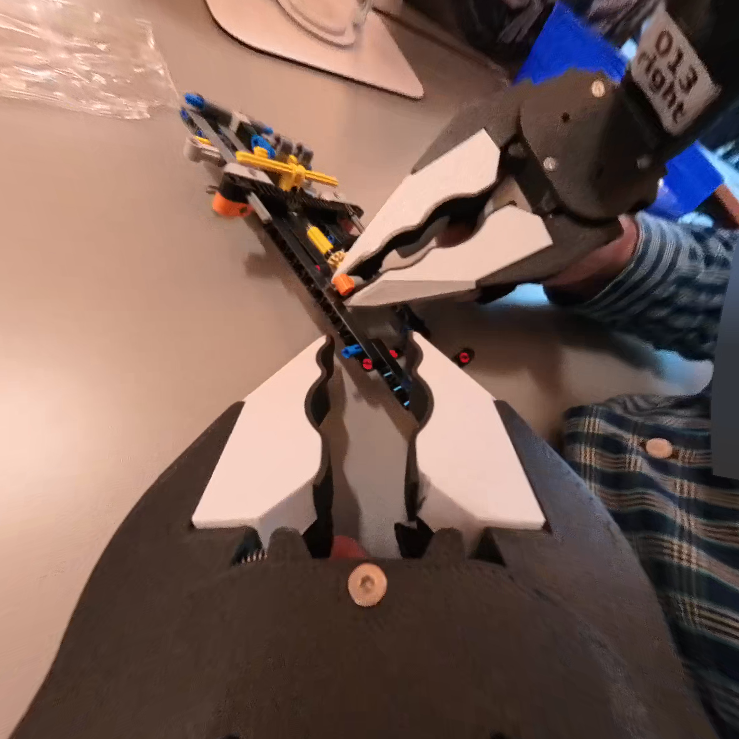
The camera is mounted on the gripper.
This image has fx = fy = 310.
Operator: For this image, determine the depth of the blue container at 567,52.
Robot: around 421mm
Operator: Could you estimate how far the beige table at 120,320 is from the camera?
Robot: around 136mm
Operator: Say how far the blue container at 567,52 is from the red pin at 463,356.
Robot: around 523mm
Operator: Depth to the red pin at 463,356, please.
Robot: around 194mm
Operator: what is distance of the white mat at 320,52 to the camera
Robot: around 296mm
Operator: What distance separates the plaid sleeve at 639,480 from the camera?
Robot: around 149mm
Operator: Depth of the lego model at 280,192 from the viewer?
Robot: around 153mm
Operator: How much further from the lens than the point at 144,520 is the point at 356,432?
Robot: around 101mm
